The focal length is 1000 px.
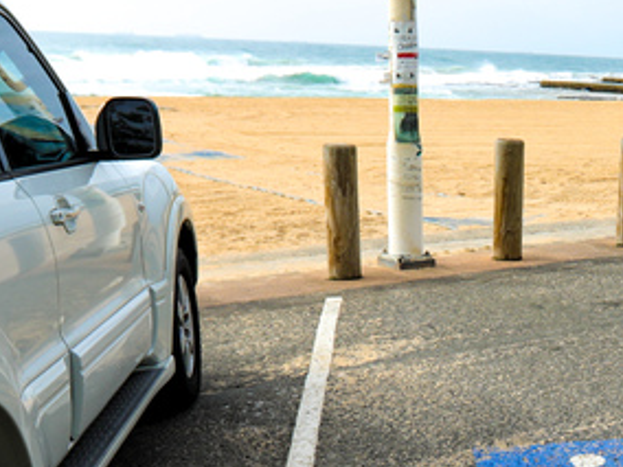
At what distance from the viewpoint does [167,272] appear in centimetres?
497

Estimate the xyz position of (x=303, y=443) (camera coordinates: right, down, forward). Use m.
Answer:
(-0.02, 0.99, 4.92)

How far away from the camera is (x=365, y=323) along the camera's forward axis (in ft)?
23.7

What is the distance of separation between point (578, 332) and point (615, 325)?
333 mm

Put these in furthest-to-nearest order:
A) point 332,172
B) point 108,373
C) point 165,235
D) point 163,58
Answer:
point 163,58 → point 332,172 → point 165,235 → point 108,373

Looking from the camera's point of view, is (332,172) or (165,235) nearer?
(165,235)

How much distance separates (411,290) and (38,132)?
185 inches

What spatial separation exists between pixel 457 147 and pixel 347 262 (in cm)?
1435

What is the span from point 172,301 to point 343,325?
2358 mm

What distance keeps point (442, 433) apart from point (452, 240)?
6.25 m

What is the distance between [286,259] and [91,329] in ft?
20.1

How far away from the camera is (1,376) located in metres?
2.77

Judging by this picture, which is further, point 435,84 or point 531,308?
point 435,84

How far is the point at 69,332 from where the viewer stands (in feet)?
11.8

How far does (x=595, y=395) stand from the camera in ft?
17.4

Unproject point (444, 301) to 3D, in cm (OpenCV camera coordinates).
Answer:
(102, 52, 779)

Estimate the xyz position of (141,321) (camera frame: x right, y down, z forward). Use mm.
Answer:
(-645, 366, 4493)

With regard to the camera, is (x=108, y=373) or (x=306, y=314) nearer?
(x=108, y=373)

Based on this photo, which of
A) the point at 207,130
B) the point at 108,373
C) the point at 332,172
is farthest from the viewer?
the point at 207,130

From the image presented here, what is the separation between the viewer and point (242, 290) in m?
8.36

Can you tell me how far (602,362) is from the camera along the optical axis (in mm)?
5899

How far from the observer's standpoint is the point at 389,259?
9068 millimetres

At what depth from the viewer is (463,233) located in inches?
452
